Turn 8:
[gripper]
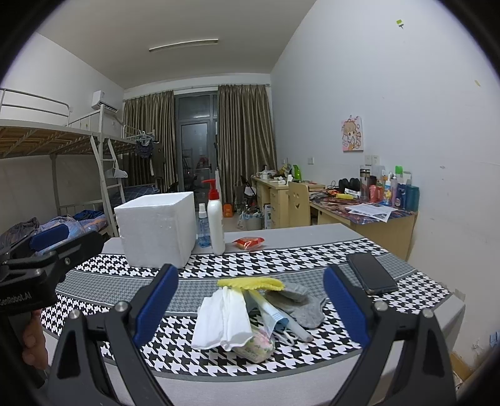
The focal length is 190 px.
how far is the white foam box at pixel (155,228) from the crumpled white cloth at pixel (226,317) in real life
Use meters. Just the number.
0.281
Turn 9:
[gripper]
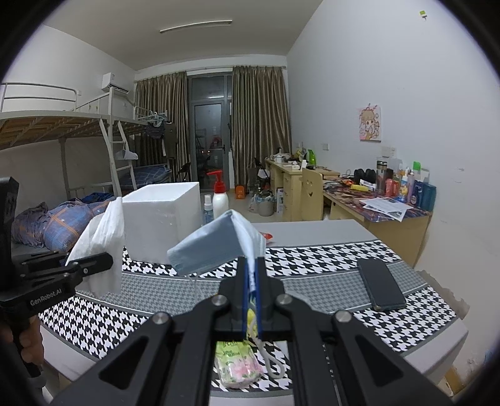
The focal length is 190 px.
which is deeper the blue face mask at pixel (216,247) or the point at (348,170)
point at (348,170)
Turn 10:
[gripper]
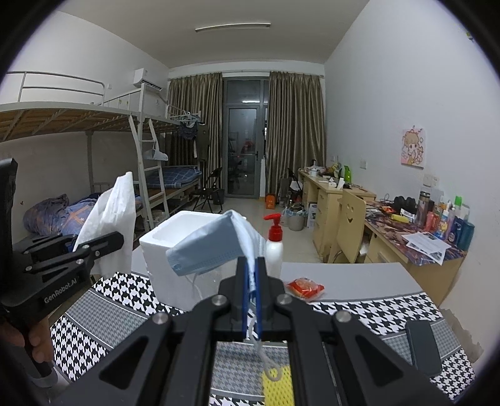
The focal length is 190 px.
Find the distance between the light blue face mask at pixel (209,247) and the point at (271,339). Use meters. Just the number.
0.122
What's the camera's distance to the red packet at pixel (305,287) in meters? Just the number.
0.409
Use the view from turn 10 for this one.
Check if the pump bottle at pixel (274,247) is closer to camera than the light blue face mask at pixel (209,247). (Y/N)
N
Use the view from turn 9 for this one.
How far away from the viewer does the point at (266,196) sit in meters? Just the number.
2.734
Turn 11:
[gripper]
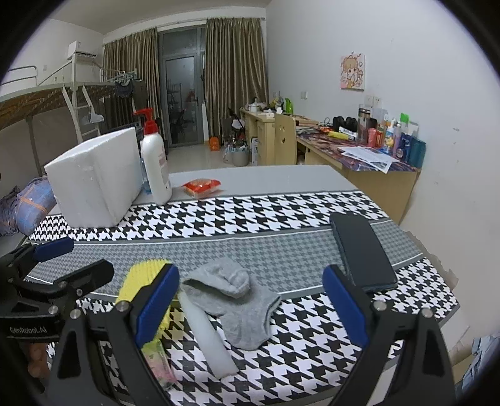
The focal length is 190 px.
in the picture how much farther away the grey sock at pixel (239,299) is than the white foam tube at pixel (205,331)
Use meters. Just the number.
0.037
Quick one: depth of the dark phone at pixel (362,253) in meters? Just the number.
0.238
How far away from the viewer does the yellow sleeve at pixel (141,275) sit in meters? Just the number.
0.198
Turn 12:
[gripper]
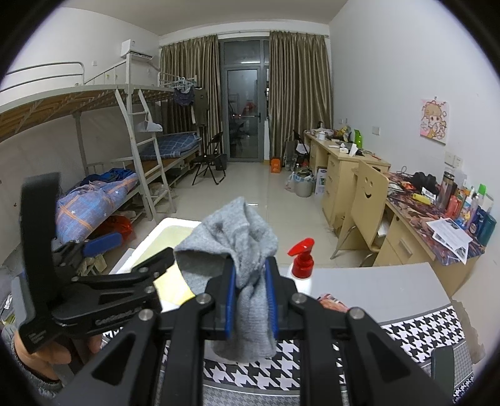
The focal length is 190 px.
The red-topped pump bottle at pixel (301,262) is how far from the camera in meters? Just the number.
0.228
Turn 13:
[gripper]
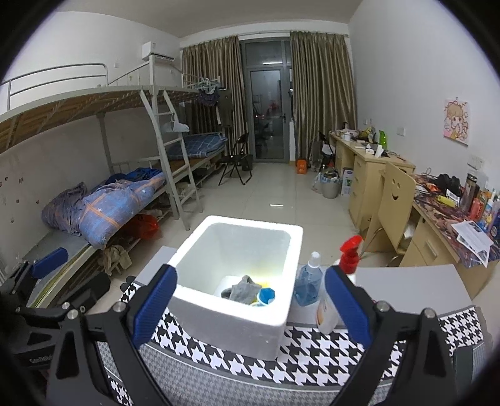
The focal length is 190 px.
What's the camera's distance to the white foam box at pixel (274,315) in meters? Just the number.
0.175
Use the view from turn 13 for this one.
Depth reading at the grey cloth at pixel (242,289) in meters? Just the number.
0.299
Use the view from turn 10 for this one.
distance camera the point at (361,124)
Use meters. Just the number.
1.910
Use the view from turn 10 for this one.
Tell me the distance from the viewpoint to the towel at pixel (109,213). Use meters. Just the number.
0.155
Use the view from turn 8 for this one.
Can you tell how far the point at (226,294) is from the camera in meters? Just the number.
0.261
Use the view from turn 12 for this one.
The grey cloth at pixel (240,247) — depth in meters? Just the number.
0.108
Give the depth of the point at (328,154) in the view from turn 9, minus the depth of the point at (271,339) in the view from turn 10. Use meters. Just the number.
2.079
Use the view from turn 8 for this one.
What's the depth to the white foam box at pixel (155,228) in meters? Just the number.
0.399
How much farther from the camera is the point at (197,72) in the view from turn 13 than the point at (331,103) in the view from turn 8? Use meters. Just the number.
1.383
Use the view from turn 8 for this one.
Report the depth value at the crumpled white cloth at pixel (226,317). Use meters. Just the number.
0.210
